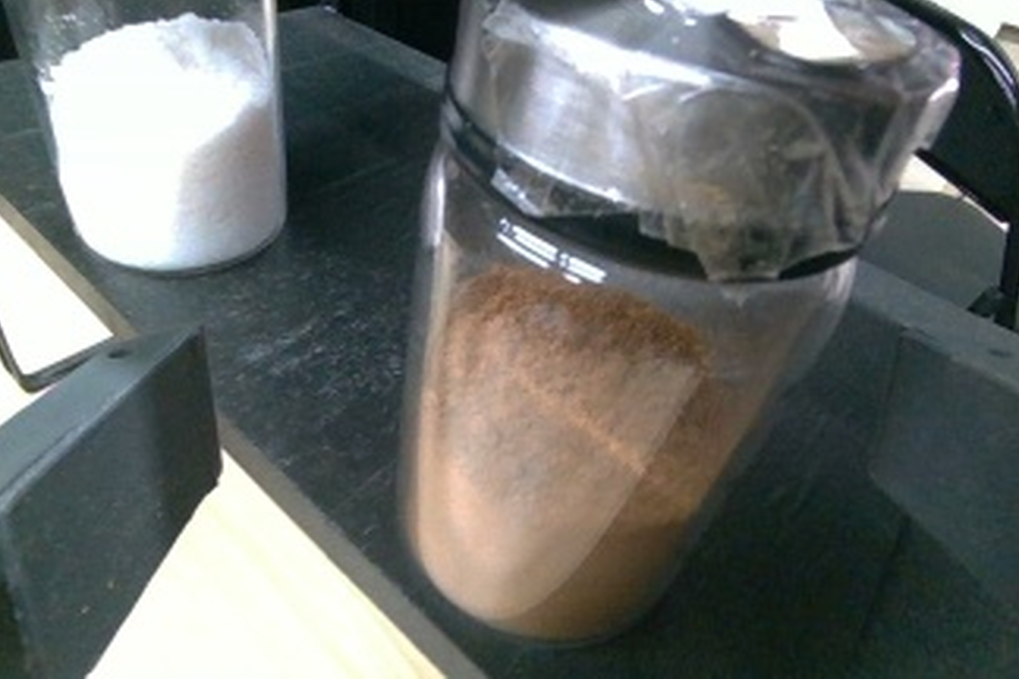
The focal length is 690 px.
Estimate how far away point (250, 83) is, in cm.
16.4
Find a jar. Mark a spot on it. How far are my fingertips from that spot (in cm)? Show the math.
Where the fingertips would meet: pixel (537, 354), depth ≈ 11.2 cm
Jar: pixel (139, 1), depth ≈ 15.0 cm
Ahead = object depth − fingertip depth = 15.0 − 11.2 = 3.8 cm
Right of the fingertips ≈ -8.5 cm
Down from the fingertips ≈ -7.5 cm
Total distance = √(ahead² + right² + down²) = √(3.8² + (-8.5)² + (-7.5)²) = 12.0 cm
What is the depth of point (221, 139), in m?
0.161
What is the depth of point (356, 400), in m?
0.146
